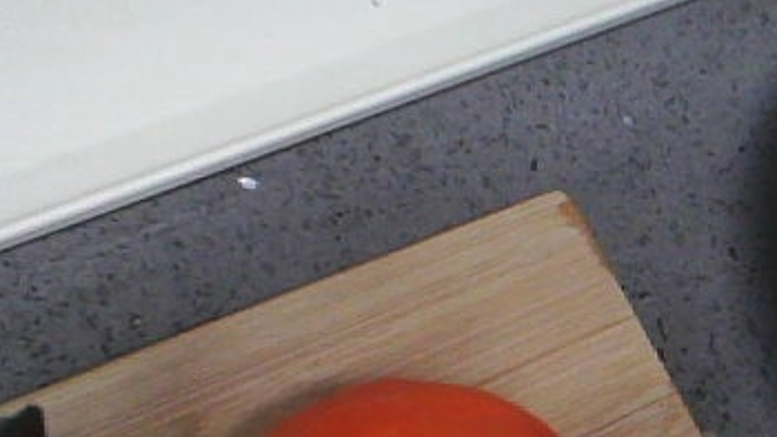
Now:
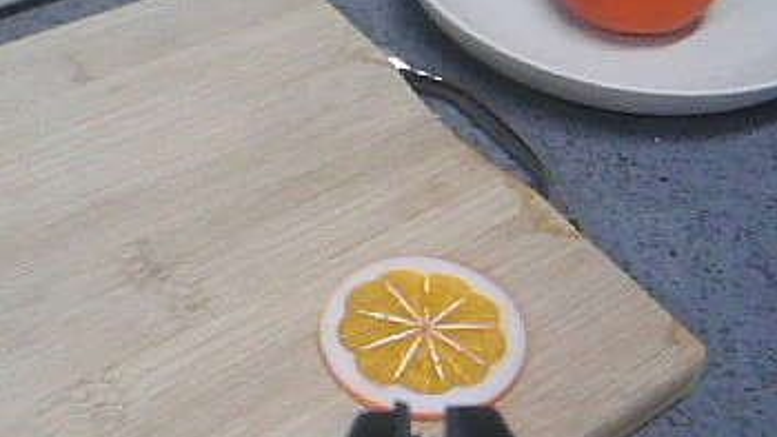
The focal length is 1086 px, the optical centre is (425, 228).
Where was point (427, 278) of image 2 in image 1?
out of view
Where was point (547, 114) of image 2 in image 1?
out of view
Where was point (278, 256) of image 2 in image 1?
out of view
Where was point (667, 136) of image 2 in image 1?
out of view
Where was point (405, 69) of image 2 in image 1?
out of view
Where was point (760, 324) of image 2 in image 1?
out of view
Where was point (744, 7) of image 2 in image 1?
out of view
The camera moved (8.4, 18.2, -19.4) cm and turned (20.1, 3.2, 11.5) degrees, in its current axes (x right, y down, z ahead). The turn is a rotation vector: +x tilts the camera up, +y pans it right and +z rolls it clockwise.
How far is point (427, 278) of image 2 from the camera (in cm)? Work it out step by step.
In image 1: out of view, so can't triangulate
Estimated depth: about 31.9 cm
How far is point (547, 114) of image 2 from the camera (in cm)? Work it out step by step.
In image 1: out of view, so can't triangulate
Estimated depth: about 40.5 cm
